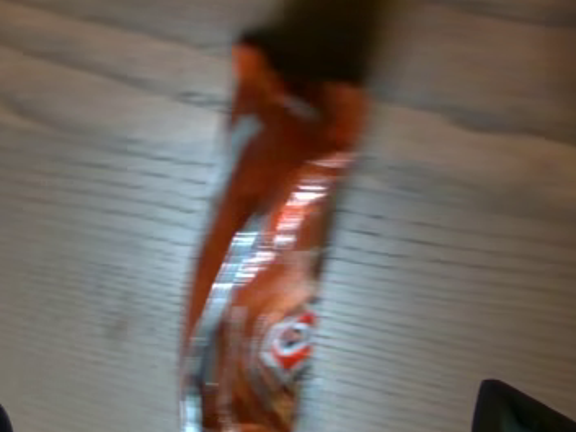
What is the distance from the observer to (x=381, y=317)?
17.2cm

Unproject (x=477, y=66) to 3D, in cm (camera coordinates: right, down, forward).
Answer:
(4.4, -3.6, 13.4)

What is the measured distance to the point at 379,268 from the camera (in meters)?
0.164

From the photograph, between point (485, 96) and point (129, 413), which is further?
point (129, 413)

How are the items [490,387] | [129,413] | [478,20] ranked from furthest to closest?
[129,413]
[478,20]
[490,387]

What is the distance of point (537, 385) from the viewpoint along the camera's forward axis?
6.89 inches

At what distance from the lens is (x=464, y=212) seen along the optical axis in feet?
0.497

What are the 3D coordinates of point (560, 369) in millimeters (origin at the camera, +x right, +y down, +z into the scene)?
(83, 47, 170)

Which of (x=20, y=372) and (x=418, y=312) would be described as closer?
(x=418, y=312)

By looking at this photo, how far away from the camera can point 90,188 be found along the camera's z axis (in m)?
0.166

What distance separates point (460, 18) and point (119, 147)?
0.098m

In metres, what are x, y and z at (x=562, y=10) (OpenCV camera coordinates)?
(0.060, -0.045, 0.126)

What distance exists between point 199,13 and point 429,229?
3.37 inches

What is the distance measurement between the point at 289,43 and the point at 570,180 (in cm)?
7.9

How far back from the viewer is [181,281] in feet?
0.584

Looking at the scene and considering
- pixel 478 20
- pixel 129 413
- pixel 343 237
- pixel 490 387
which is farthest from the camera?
pixel 129 413

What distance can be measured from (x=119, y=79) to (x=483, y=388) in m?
0.119

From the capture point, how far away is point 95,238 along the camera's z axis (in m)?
0.176

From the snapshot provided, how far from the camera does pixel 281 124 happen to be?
121mm

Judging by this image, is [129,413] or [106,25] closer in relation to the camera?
[106,25]

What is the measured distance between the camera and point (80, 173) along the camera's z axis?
0.539 feet

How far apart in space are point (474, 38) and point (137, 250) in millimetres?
116

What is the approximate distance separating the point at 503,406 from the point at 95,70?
0.130m
